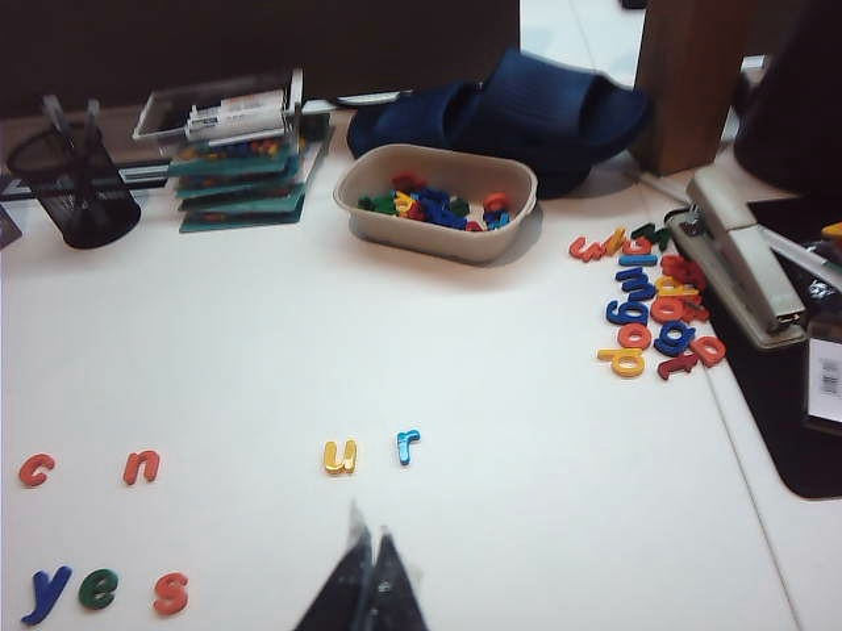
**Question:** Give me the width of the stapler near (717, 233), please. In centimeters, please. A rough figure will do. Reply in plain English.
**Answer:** The breadth of the stapler near (717, 233) is about 5 centimeters.

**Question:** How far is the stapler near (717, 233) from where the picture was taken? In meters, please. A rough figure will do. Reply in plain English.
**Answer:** Measured from the camera, the stapler near (717, 233) is 0.48 meters away.

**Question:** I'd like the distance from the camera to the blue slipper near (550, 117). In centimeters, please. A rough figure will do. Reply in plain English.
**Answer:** Seen from the camera, the blue slipper near (550, 117) lies at a depth of 55 centimeters.

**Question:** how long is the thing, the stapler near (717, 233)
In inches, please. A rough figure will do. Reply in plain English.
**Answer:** The longest side of the stapler near (717, 233) is approximately 6 inches.

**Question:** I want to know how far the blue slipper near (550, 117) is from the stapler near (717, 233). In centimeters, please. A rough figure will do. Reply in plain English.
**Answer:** The Euclidean distance from the blue slipper near (550, 117) to the stapler near (717, 233) measures 18 centimeters.

